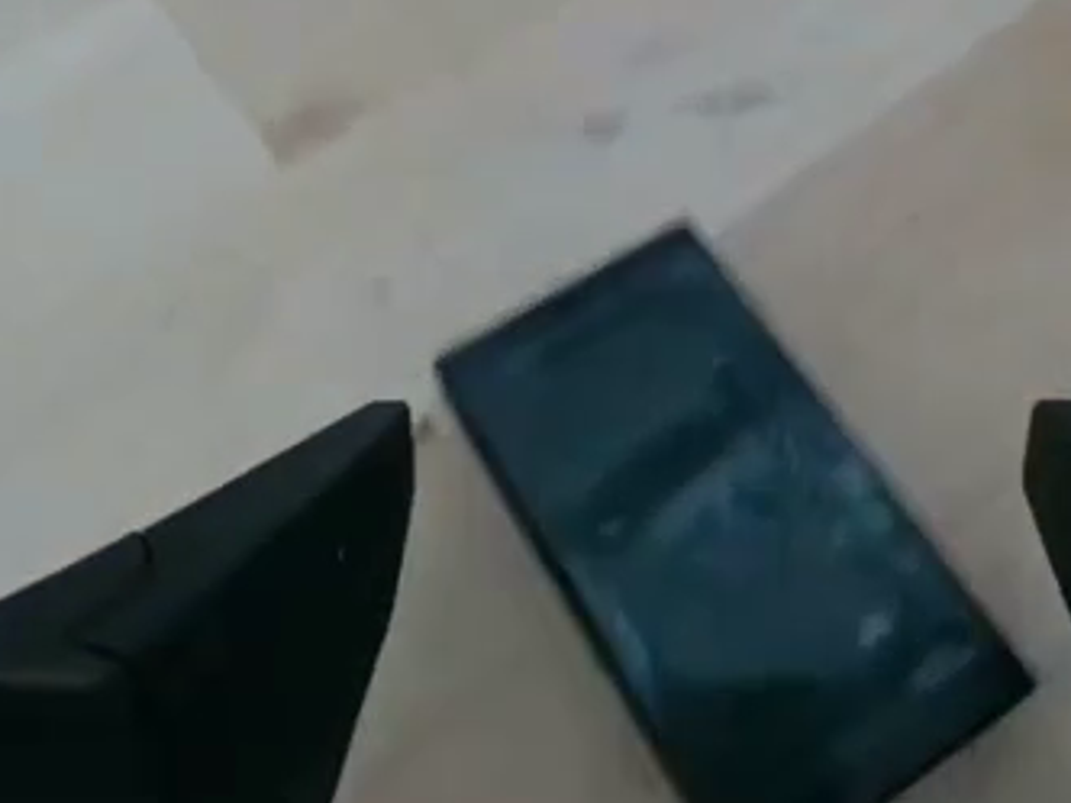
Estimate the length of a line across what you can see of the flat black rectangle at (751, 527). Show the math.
Real span ≈ 3.3 cm
Edges: (588, 628), (865, 457)
Span in pixels = √((865 − 588)² + (628 − 457)²) = 326 px
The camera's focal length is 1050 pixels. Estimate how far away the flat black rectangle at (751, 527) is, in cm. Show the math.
Distance from the camera = focal length × real span ÷ span in pixels = 1050 × 3.3 ÷ 326 = 10.6 cm
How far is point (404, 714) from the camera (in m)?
0.113
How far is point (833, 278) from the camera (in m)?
0.134
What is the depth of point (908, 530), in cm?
10.4
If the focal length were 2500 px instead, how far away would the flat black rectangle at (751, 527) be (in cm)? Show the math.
Distance from the camera = focal length × real span ÷ span in pixels = 2500 × 3.3 ÷ 326 = 25.3 cm
